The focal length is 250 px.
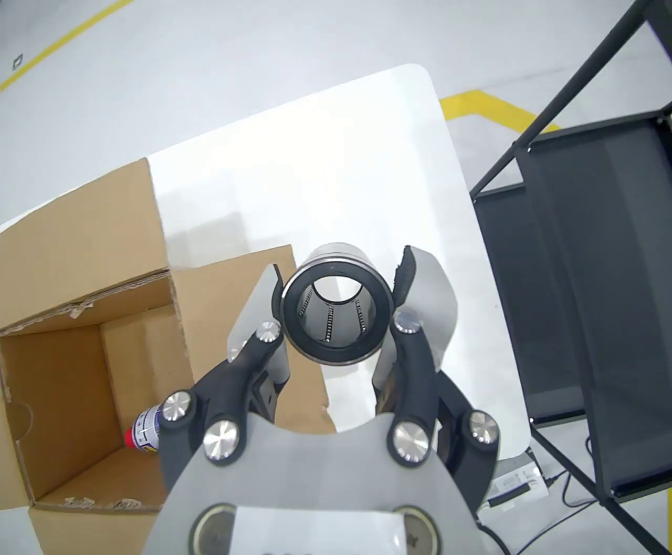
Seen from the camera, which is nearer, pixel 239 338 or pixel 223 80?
pixel 239 338

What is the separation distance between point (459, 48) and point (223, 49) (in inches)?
45.46

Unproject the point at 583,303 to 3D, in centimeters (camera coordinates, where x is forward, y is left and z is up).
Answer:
(49.2, -53.3, -7.1)

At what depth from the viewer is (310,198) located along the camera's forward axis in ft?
1.274

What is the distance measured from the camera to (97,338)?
16.52 inches

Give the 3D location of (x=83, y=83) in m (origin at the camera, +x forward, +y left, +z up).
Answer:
(1.392, 1.559, 1.172)

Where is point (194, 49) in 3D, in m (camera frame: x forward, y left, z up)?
(1.255, 0.739, 1.193)

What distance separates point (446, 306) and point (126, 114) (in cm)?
188.5

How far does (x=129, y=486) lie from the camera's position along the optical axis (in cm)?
27.6

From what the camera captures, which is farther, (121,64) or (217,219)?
(121,64)

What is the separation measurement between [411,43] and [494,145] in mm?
602

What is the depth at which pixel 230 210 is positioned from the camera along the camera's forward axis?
0.409m

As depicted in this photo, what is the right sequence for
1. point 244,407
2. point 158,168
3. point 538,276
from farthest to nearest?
point 538,276, point 158,168, point 244,407

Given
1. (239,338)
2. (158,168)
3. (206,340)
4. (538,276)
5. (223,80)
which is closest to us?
(239,338)

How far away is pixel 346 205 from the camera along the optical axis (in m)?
0.379

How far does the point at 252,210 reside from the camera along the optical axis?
0.403 metres

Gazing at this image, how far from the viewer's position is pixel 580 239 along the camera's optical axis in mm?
503

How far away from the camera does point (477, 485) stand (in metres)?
0.058

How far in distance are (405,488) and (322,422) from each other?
19.4 cm

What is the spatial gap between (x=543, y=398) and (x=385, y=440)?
1111 millimetres

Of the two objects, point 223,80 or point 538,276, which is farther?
point 223,80

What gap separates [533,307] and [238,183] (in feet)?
3.326

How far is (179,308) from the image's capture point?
238 millimetres
